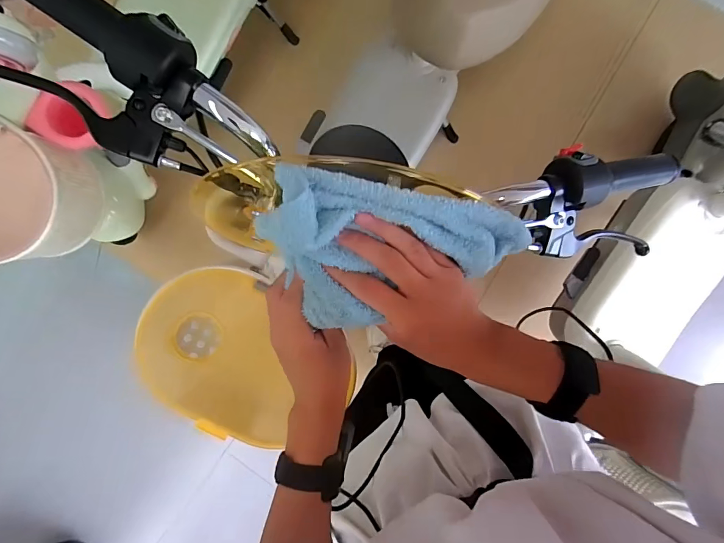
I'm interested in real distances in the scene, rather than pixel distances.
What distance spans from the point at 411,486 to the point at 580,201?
0.343 metres

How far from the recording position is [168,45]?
30.4cm

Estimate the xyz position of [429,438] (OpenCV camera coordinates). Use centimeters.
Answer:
(7.9, 19.6, 47.2)

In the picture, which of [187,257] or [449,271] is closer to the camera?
[449,271]

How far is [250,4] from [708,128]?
4.351 feet

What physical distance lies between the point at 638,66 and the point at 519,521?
5.281ft

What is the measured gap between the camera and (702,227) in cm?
101.8

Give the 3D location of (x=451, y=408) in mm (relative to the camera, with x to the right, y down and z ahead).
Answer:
(114, 175, 515)

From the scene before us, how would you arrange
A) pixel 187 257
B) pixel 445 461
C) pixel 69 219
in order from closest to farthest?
pixel 445 461 → pixel 69 219 → pixel 187 257

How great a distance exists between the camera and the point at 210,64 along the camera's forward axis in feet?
3.717

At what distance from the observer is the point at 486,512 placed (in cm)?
29.2

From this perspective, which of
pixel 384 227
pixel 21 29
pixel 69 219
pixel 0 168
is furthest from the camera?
pixel 69 219

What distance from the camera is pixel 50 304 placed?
1.788 metres

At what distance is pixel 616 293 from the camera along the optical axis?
39.42 inches

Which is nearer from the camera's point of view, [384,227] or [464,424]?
[384,227]

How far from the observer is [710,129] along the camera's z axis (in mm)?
1077

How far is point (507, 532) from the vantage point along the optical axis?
0.871ft

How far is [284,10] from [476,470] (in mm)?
1421

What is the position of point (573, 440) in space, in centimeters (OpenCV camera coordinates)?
(23.6, 18.9, 44.9)

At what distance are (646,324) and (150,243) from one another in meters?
1.484

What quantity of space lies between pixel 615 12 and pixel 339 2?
942 millimetres

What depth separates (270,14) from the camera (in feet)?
4.249

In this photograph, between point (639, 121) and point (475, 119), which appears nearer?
point (639, 121)
